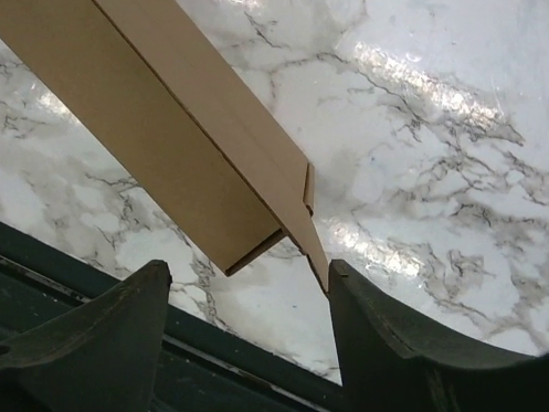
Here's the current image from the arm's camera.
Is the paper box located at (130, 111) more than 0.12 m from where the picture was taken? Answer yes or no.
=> Yes.
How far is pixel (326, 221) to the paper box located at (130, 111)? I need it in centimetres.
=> 15.1 cm or so.
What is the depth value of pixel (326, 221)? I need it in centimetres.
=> 28.6 cm or so.
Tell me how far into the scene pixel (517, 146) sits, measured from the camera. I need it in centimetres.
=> Close to 26.7 cm.
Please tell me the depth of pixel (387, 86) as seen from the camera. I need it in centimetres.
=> Looks like 26.1 cm.
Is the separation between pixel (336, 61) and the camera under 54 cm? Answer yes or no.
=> Yes.
